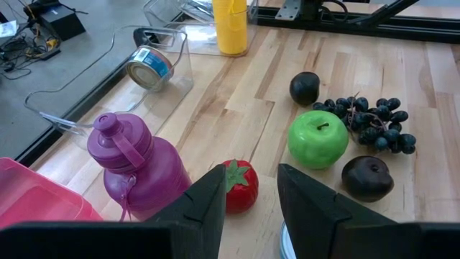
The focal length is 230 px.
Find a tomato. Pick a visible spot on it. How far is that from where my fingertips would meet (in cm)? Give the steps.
Where the fingertips would meet: at (253, 172), depth ≈ 11.0 cm
Tomato: at (241, 175), depth ≈ 28.2 cm
Forward = object depth - fingertip depth = 28.2 - 11.0 = 17.2 cm
Right of the fingertips ≈ 0.2 cm
Down from the fingertips ≈ 3.4 cm
Total distance = sqrt(forward^2 + right^2 + down^2) = sqrt(17.2^2 + 0.2^2 + 3.4^2) = 17.5 cm
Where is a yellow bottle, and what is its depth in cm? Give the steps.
Position in the image: (237, 21)
Edges: (216, 27), (246, 26)
Size in the image = sqrt((246 - 216)^2 + (27 - 26)^2) = 30 px
Actual size ≈ 7.0 cm
Distance = focal length * actual size / size in the image = 230 * 7.0 / 30 = 53.7 cm
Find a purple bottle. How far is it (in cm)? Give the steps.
Position in the image: (146, 177)
Edges: (104, 176), (170, 144)
Size in the image = sqrt((170 - 104)^2 + (176 - 144)^2) = 73 px
Actual size ≈ 6.4 cm
Distance = focal length * actual size / size in the image = 230 * 6.4 / 73 = 20.2 cm
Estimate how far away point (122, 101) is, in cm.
49.0
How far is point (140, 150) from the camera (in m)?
0.178
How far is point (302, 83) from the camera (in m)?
0.400
